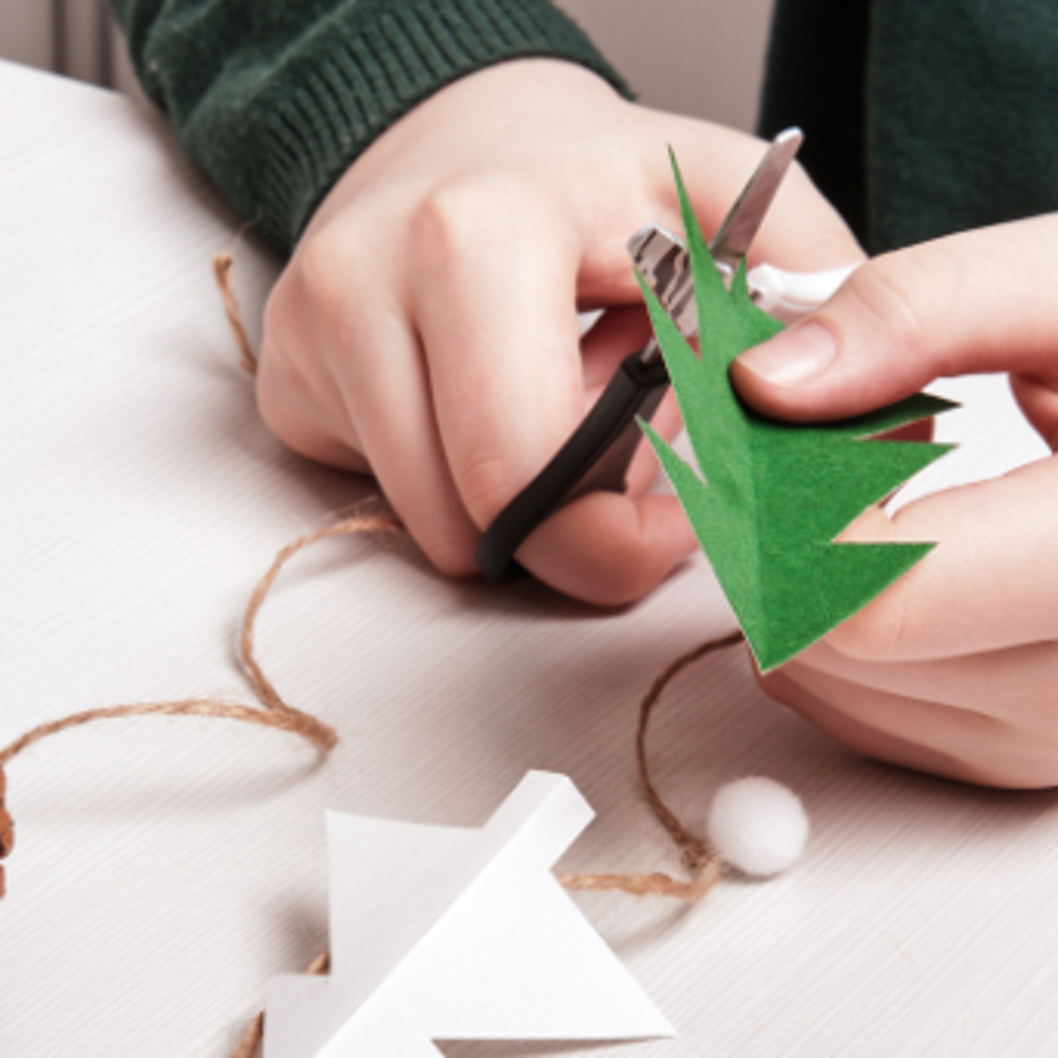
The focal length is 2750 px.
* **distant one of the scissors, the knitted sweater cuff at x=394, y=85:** the knitted sweater cuff
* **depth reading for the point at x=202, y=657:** 514 mm
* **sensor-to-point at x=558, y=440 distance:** 509 mm
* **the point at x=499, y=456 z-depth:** 510 mm
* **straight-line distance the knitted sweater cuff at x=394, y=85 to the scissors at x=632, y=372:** 163 mm
